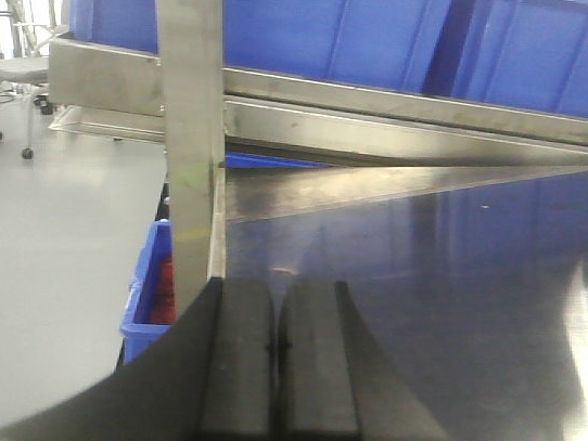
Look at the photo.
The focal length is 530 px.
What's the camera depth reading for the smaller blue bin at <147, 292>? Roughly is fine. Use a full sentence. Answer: The camera is separated from the smaller blue bin at <147, 292> by 43 inches.
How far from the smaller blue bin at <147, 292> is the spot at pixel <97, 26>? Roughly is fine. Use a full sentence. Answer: The actual distance between the spot at pixel <97, 26> and the smaller blue bin at <147, 292> is close to 24 inches.
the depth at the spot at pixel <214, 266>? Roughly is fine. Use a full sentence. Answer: From the viewpoint of this photo, the spot at pixel <214, 266> is 16 inches away.
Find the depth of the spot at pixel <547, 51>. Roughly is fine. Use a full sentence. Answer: The spot at pixel <547, 51> has a depth from the camera of 26 inches.
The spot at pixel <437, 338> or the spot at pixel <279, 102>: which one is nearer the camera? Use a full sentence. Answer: In the comparison between the spot at pixel <437, 338> and the spot at pixel <279, 102>, the closer to the camera is the spot at pixel <437, 338>.
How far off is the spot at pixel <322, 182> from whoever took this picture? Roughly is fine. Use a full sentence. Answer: The estimated depth of the spot at pixel <322, 182> from the camera is 22 inches.
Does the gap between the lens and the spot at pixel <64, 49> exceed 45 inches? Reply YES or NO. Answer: NO
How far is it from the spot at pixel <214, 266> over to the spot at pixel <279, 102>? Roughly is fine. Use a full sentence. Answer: The distance of the spot at pixel <214, 266> from the spot at pixel <279, 102> is about 11 inches.
